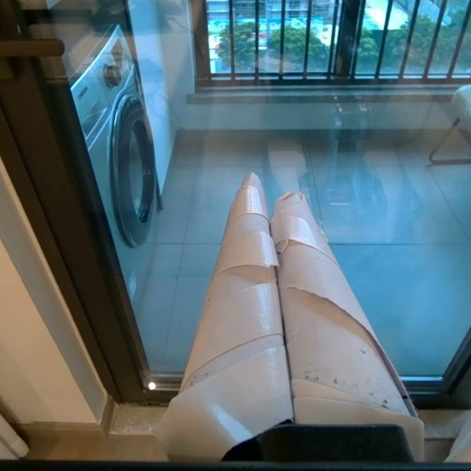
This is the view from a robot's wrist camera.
Quick check: width of the washing machine seen at (104, 87)? Answer in a sentence.

The estimated width of the washing machine seen at (104, 87) is 11.1 cm.

